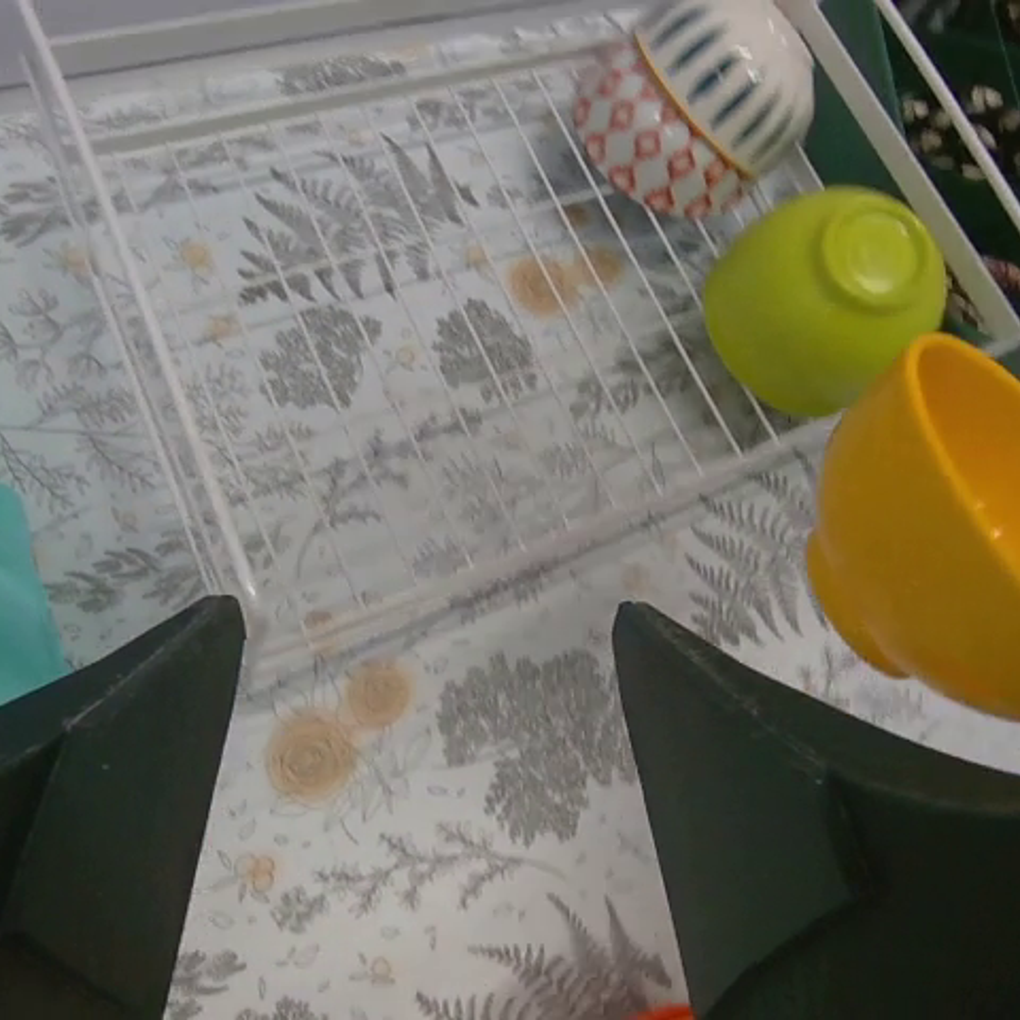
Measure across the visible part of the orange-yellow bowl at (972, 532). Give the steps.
True size ≈ 9.9 cm
Edges: (969, 347), (969, 704)
Size in the image = 704 - 347 = 357 px
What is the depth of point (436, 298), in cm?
46.2
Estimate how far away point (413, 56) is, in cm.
51.2
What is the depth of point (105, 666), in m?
0.107
